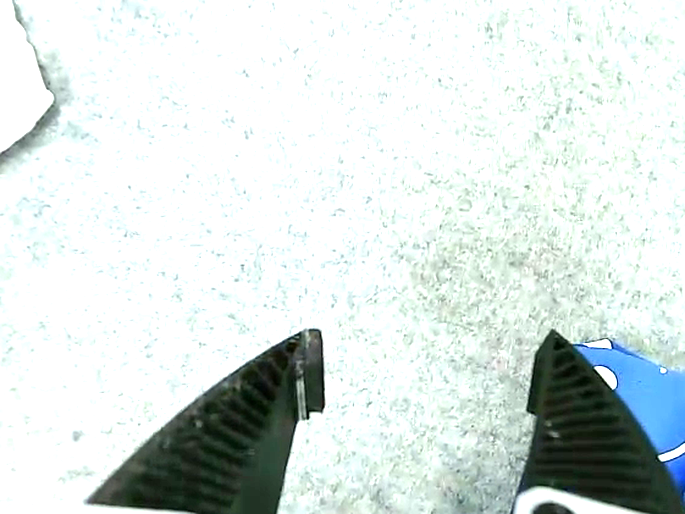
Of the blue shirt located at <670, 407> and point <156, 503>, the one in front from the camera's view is point <156, 503>.
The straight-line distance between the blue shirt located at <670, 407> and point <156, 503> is 19.7cm.
